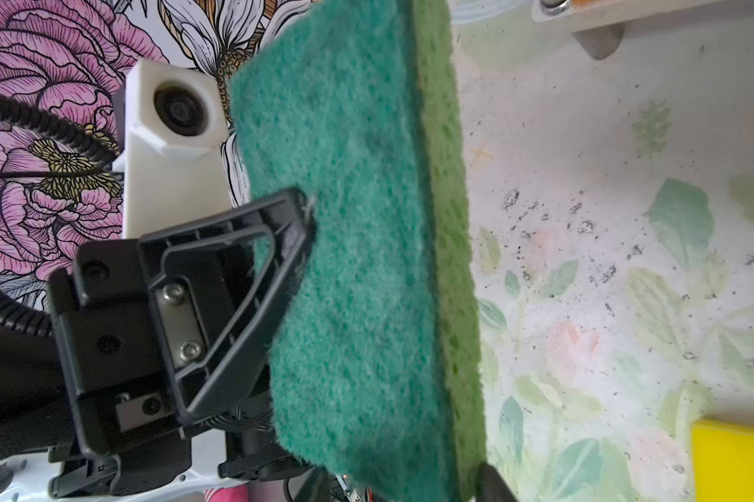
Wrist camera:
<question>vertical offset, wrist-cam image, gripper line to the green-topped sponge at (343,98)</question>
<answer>up 3in</answer>
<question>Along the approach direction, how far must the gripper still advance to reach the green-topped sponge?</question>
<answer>1in</answer>
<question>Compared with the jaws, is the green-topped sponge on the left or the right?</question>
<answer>left</answer>
